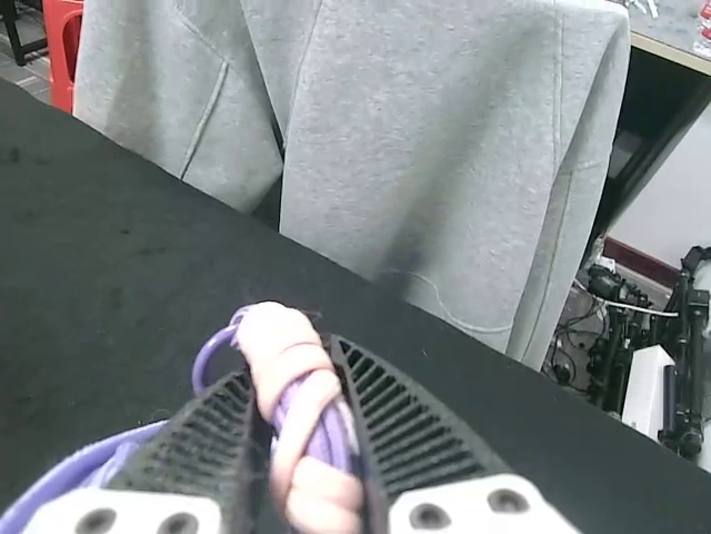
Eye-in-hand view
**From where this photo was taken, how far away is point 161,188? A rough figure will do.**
Close to 0.48 m.

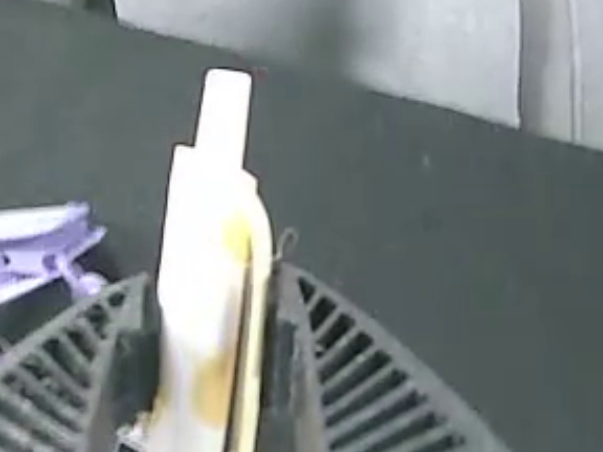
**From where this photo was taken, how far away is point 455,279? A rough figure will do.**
Close to 0.45 m.

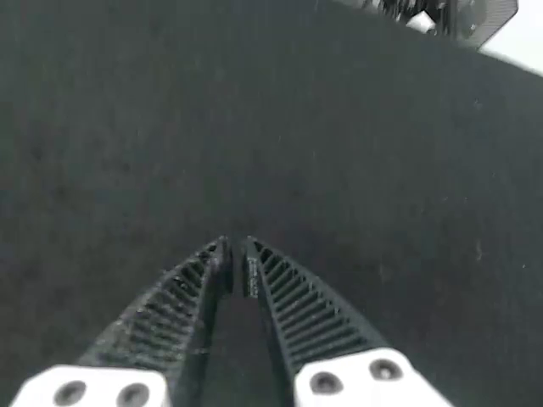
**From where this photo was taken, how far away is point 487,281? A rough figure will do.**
Close to 0.21 m.

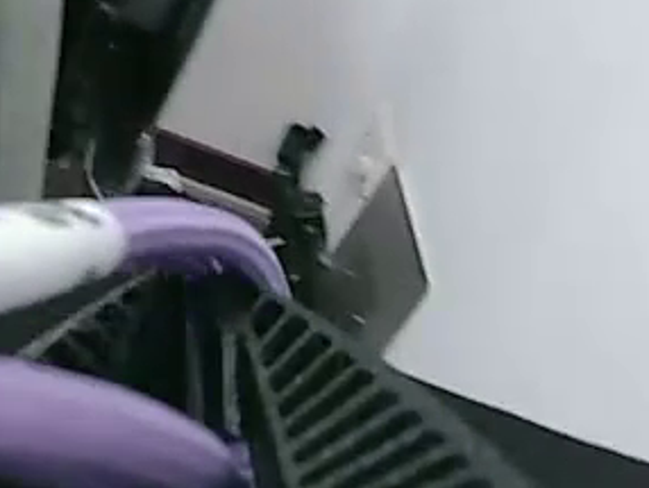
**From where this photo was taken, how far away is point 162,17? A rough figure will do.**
Close to 1.88 m.

